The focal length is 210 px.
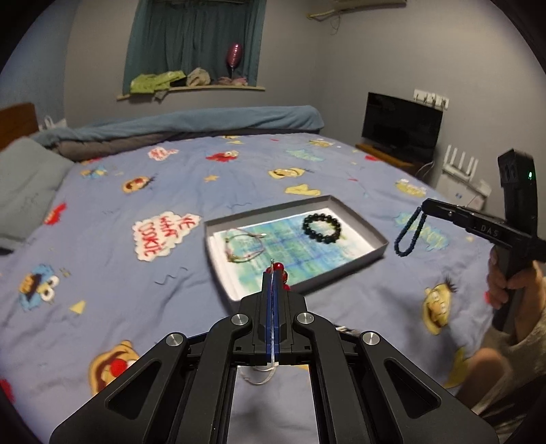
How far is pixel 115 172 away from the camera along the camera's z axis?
610 millimetres

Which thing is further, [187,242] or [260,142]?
[260,142]

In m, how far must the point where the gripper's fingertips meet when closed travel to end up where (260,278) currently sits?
0.192

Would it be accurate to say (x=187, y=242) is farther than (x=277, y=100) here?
No

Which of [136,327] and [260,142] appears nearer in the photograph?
[136,327]

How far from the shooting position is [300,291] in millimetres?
285

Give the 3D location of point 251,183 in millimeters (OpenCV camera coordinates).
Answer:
(-62, -122, 592)

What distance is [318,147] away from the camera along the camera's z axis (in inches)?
38.74

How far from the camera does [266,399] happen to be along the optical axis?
0.556ft

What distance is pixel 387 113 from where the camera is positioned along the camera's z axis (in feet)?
4.430

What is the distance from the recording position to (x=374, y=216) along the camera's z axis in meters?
0.489

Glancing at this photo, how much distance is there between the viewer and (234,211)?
0.461 metres

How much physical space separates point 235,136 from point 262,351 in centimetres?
115.9

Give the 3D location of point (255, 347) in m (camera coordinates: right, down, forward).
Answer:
(-0.007, 0.045, 0.069)

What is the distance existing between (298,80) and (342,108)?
700mm

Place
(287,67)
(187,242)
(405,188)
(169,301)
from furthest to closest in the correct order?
(287,67) → (405,188) → (187,242) → (169,301)

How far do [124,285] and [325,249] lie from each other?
35.5 centimetres

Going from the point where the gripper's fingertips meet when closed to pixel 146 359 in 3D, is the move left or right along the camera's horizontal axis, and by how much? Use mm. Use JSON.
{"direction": "left", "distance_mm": 44}

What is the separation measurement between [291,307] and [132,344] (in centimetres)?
23.9

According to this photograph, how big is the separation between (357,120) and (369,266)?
1.992m

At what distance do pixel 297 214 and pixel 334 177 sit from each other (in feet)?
0.978

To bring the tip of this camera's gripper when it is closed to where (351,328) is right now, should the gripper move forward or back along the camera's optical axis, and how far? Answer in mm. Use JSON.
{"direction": "forward", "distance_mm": 118}

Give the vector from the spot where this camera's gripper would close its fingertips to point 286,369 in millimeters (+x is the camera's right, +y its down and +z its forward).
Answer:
(16, 133, 74)

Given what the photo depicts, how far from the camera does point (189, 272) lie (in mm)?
313

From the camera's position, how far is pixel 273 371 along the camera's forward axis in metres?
0.202

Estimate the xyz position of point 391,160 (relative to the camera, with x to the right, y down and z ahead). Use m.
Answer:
(0.876, -0.487, 1.323)

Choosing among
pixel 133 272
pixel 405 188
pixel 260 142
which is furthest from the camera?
pixel 260 142
